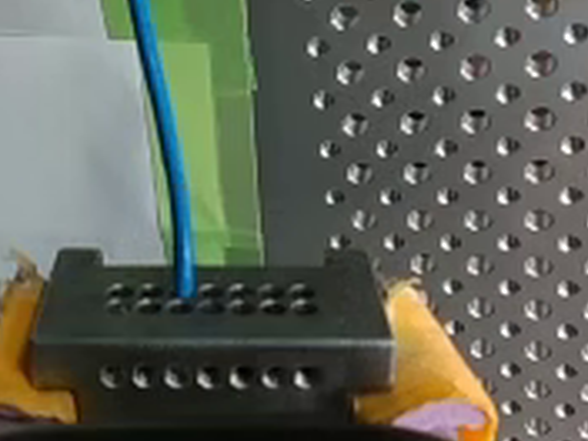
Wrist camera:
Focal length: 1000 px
[request] How far is point [419, 195] from where the picture was taken? [centimeters]
[reply] 36.5 cm
[request] How long would a straight line from point [419, 195] to point [522, 372] be? [centimeters]
[reply] 9.0 cm
[request] Estimate the distance between the camera and point [435, 51]. [centimeters]
[reply] 33.3 cm
[request] How far away does point [125, 105] sit from the point where this was shot? [centimeters]
[reply] 36.5 cm
